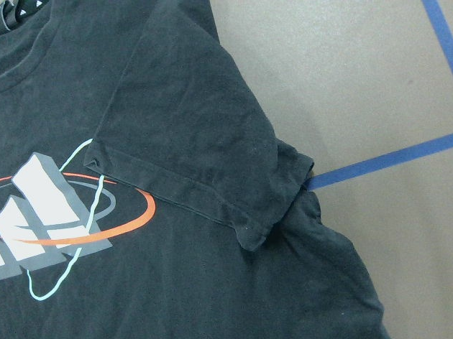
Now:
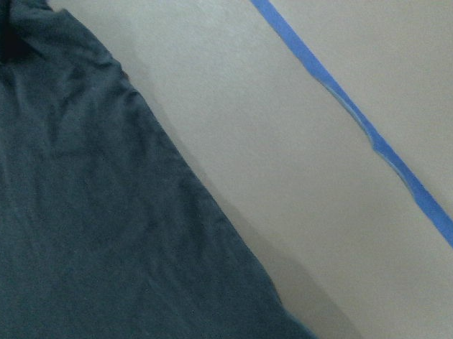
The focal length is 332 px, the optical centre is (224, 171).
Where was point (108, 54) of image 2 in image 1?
[373, 294]
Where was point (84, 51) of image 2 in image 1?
[349, 280]
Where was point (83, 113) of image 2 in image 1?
[325, 333]
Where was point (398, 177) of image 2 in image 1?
out of view
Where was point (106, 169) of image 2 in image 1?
out of view
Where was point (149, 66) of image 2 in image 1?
[407, 315]
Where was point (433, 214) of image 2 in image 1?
out of view
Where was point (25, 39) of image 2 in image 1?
[288, 236]
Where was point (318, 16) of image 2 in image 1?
out of view
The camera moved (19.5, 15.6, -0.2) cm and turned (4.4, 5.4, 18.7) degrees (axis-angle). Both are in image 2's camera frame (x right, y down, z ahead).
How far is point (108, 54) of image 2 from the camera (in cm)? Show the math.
In image 1: (373, 294)
Lens distortion: small
Without the rotation = (373, 294) rotated by (-4.4, -5.4, -18.7) degrees = (375, 268)
Parallax in x = 375 - 108 = 267 px
Pixels from centre = 375 - 224 = 151 px
Depth = (focal length * move right - pixels from centre * move ahead) / parallax = (332 * 19.5 - 151 * (-0.2)) / 267 = (6474 - (-30.2)) / 267 = 6504.2 / 267 = 24.4 cm
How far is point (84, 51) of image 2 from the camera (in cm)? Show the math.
In image 1: (349, 280)
Lens distortion: small
Without the rotation = (349, 280) rotated by (-4.4, -5.4, -18.7) degrees = (349, 263)
Parallax in x = 349 - 84 = 265 px
Pixels from centre = 349 - 224 = 125 px
Depth = (focal length * move right - pixels from centre * move ahead) / parallax = (332 * 19.5 - 125 * (-0.2)) / 265 = (6474 - (-25)) / 265 = 6499 / 265 = 24.5 cm
